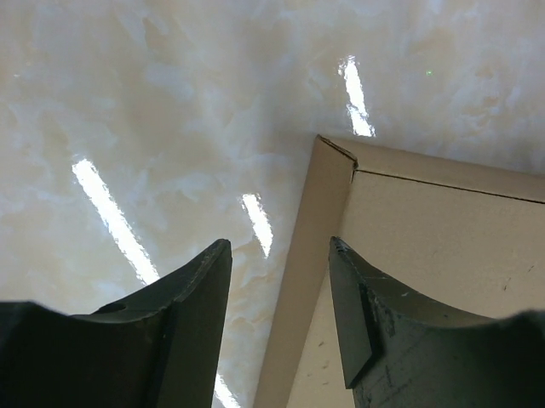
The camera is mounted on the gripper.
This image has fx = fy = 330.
[request] Which is closest to the camera between pixel (461, 158) and pixel (203, 73)? Answer in a sentence.
[reply] Pixel (461, 158) and pixel (203, 73) differ in depth, and the closer of them is pixel (203, 73).
[request] Now determine: pixel (504, 119) or the plain brown corrugated cardboard box at (443, 230), which is farther from the camera? Answer in a sentence.
[reply] Between pixel (504, 119) and the plain brown corrugated cardboard box at (443, 230), the object deeper in the scene is pixel (504, 119).
[request] What's the camera's distance to pixel (89, 238)? Tell me briefly.
[reply] The camera depth at pixel (89, 238) is 199 mm.
[request] depth from camera for pixel (453, 74)
Tell me briefly.
[reply] The z-distance from the camera to pixel (453, 74) is 197 mm.
[request] is pixel (324, 354) closer than 90 mm to the camera
Return a boolean.
[reply] false
